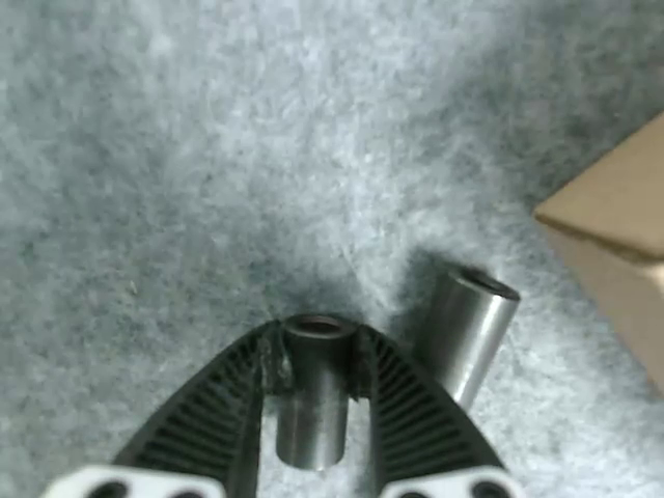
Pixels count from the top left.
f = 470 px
1. How far is the dark sleeve at pixel x=312, y=398 located from the cardboard box at pixel x=612, y=208?
7.2 centimetres
2. I need to know if the cardboard box at pixel x=612, y=208 is closer than 13 centimetres to the camera.
yes
3. I need the depth offset of the surface at x=23, y=314 relative to the surface at x=384, y=388, please.
3.3 centimetres
4. Find the real distance, not the image one, between the surface at x=23, y=314 and the surface at x=384, y=388.
10.2 centimetres
5. From the camera, how far is the dark sleeve at pixel x=312, y=398?
10.6 centimetres
6. depth of the surface at x=410, y=31
10.6 centimetres
